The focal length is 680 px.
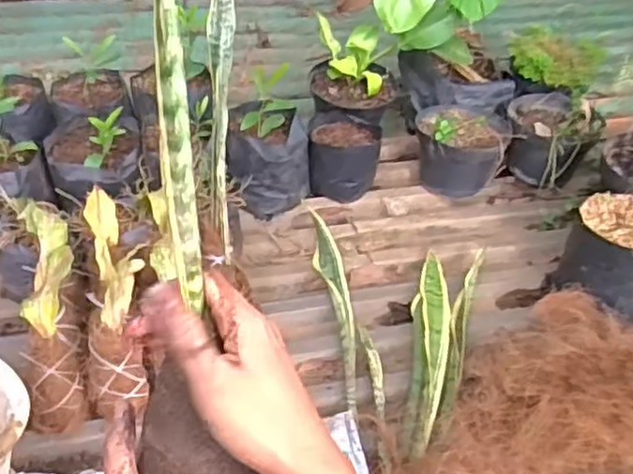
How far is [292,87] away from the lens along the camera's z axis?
1.575 meters

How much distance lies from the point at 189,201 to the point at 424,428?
0.583 metres

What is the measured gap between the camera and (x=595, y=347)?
90.9cm

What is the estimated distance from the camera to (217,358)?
1.193ft

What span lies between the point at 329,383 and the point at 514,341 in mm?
258

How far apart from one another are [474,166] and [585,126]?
0.243 metres

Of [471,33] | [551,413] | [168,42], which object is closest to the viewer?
[168,42]

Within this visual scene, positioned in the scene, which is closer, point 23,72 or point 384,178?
point 384,178

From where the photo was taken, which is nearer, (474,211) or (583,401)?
(583,401)

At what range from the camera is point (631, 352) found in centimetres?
90.5

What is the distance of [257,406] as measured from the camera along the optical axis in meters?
0.360

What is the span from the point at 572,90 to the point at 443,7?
0.282 meters

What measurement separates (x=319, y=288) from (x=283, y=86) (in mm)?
667

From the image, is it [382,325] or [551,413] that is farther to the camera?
[382,325]

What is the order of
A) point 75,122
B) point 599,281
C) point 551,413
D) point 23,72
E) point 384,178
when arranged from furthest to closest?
point 23,72 > point 384,178 > point 75,122 > point 599,281 > point 551,413

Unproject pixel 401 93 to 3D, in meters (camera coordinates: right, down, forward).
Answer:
(0.169, -0.286, 1.360)

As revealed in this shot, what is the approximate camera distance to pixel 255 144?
1.113 m

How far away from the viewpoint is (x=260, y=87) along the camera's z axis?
1.526m

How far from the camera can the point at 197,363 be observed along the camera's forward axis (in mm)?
357

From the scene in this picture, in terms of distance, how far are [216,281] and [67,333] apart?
57.0 centimetres

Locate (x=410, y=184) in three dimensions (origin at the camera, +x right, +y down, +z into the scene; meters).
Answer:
(0.173, -0.098, 1.265)

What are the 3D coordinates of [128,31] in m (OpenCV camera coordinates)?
(-0.474, -0.520, 1.689)

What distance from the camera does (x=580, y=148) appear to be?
1263mm
